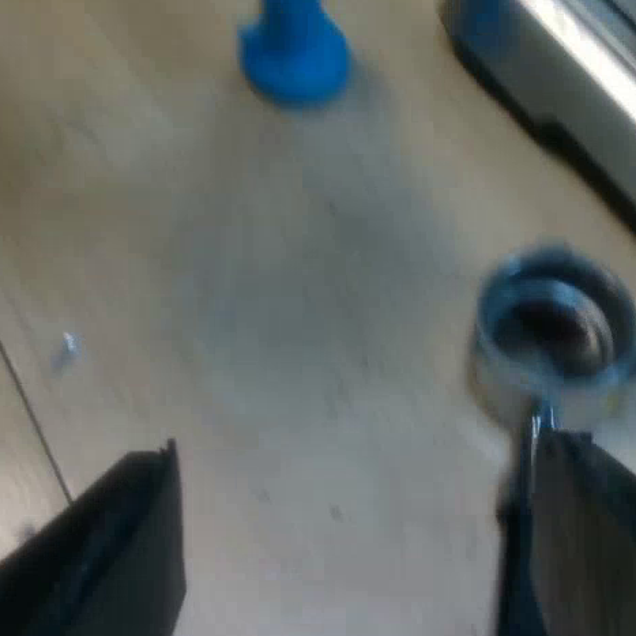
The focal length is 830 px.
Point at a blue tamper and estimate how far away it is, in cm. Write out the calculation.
Pixel: (296, 53)
Opposite edges: (240, 49), (349, 49)
Span in pixels = 349 - 240 = 109 px
Actual span ≈ 5.0 cm
Distance from the camera = focal length * actual span / span in pixels = 830 * 5.0 / 109 = 38.1 cm
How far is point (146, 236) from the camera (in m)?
0.36
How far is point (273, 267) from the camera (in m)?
0.35
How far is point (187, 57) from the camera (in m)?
0.40
